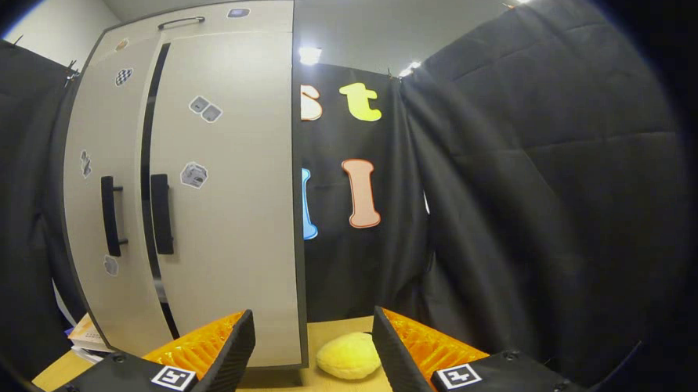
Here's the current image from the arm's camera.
1. How far is pixel (320, 342) from where the picture was taken, in cm?
Roughly 68.0 cm
2. From this vantage point, how far off is pixel (228, 245), in cm?
Roughly 34.0 cm
3. What is the distance between the camera and pixel (241, 254), in cm?
Roughly 35.1 cm
